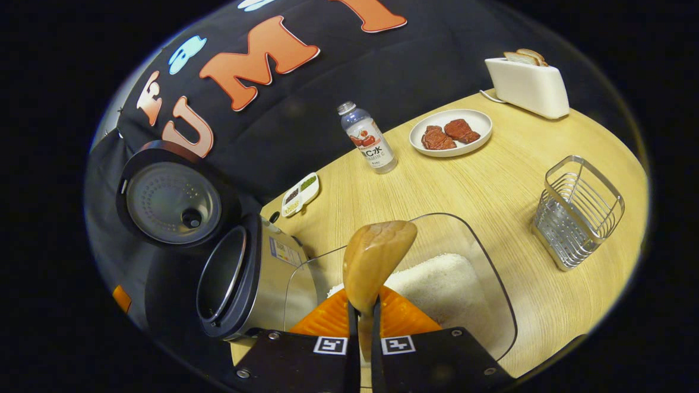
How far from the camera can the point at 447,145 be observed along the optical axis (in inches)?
13.61

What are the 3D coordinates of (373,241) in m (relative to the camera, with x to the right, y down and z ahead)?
(0.012, 0.025, 0.090)

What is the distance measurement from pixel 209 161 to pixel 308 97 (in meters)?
0.505

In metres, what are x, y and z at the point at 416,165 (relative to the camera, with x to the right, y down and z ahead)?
(0.140, -0.075, 0.384)

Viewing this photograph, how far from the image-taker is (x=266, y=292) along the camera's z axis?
16.5cm

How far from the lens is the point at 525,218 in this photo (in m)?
0.169

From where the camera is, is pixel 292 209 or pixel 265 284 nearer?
pixel 265 284

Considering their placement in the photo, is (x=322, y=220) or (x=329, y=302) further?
(x=322, y=220)

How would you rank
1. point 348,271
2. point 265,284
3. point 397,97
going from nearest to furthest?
point 348,271
point 265,284
point 397,97

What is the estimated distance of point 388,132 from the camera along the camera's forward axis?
1.916 ft

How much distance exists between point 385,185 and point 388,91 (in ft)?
1.215

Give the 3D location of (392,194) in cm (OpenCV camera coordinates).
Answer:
(8.3, -0.5, 36.5)

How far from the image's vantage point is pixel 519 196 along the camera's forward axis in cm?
19.4

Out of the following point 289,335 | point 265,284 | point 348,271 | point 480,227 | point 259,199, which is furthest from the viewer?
point 259,199

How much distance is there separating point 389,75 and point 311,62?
0.807 ft

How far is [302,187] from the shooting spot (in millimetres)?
611

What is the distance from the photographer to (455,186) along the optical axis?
0.930 ft

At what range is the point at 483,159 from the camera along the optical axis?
0.926 feet

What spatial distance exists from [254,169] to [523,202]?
0.813 metres

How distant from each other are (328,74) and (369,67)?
125 millimetres

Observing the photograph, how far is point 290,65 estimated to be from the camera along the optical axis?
43.5 cm

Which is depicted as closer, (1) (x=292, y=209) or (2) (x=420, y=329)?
(2) (x=420, y=329)

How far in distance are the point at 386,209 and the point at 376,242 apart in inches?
10.32
